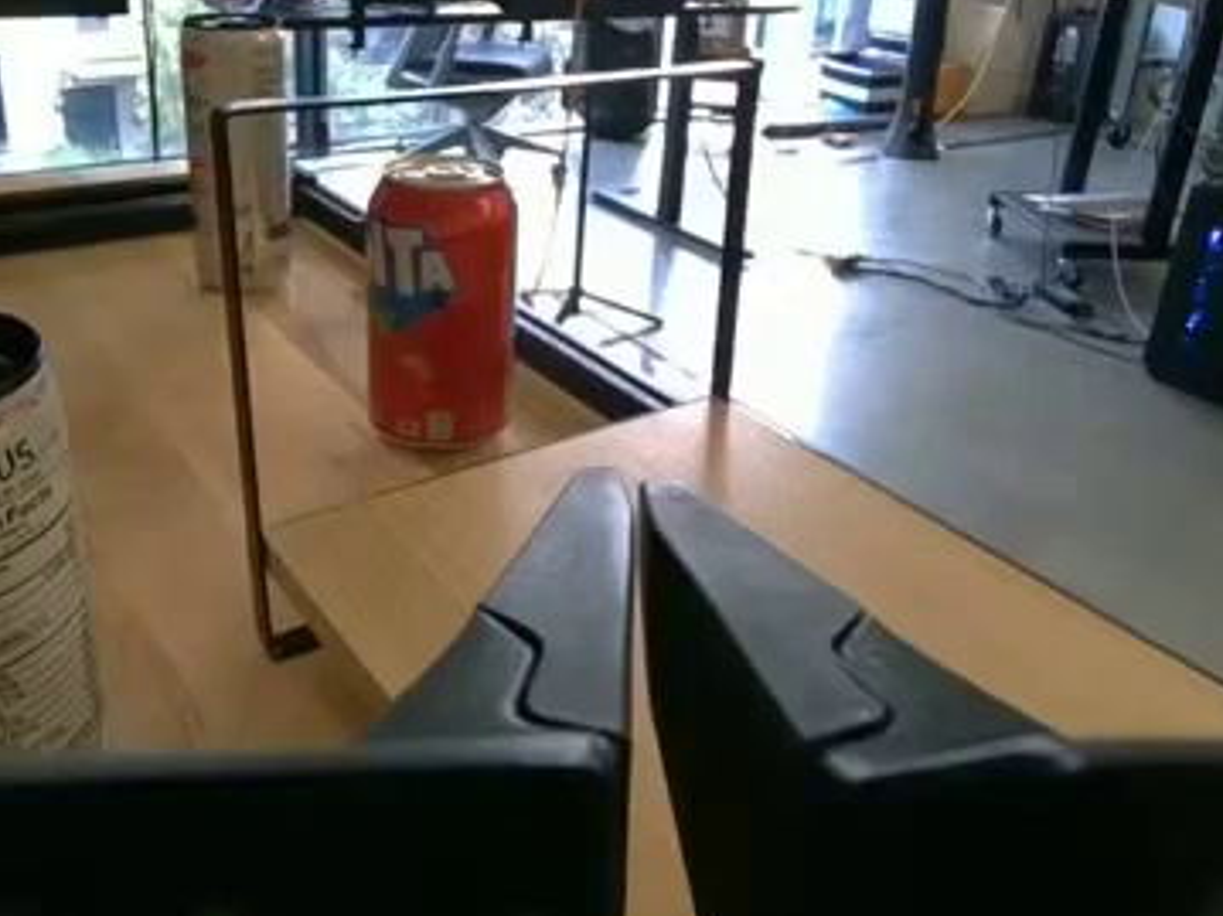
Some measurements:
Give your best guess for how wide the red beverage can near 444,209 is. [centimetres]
6.1

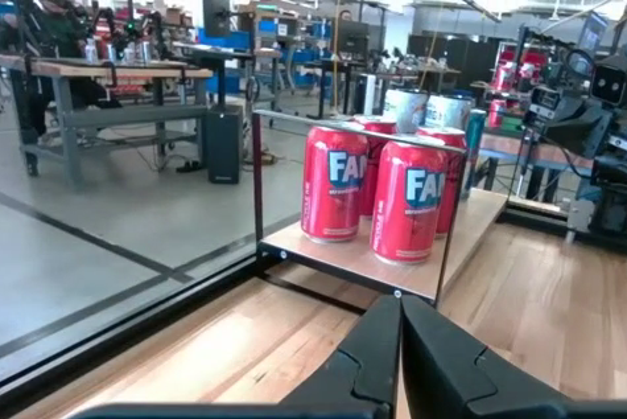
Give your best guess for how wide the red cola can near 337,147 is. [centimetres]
6.1

